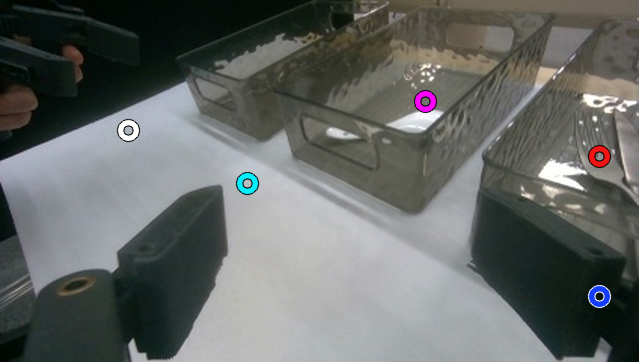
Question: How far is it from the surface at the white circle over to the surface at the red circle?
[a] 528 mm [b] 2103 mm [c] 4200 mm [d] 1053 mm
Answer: a

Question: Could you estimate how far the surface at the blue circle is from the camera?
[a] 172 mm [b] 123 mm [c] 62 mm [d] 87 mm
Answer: c

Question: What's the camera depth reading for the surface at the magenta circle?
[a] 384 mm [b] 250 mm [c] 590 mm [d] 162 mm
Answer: a

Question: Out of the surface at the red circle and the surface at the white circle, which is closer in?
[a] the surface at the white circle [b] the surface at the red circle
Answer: b

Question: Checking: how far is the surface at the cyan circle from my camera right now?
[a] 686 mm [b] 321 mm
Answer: b

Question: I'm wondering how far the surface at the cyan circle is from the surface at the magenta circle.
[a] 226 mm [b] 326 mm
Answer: a

